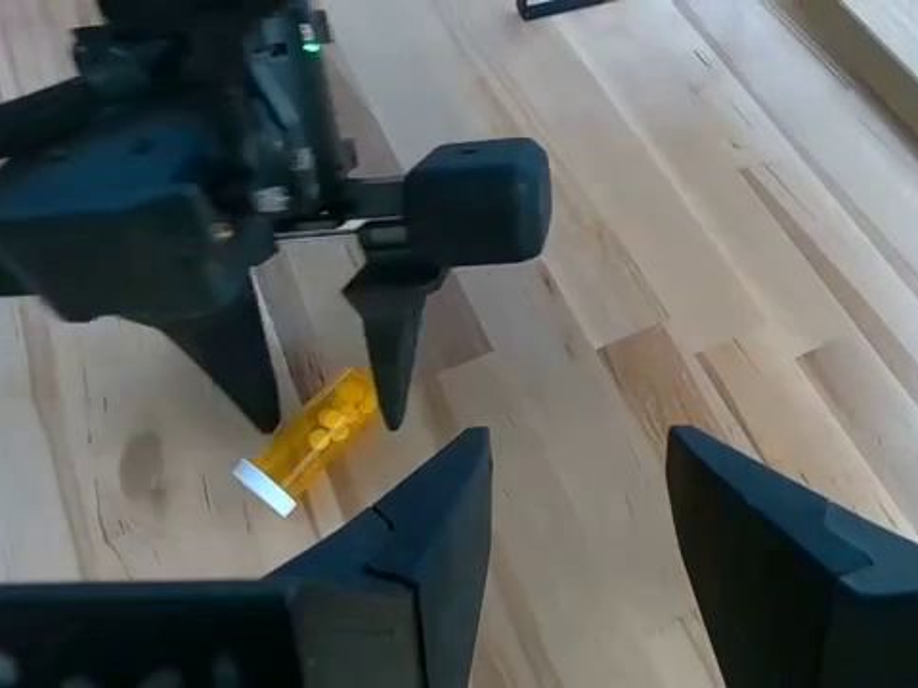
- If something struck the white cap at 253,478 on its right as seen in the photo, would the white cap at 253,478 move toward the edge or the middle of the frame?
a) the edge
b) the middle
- a)
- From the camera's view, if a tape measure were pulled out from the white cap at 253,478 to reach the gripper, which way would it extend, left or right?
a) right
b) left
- a)
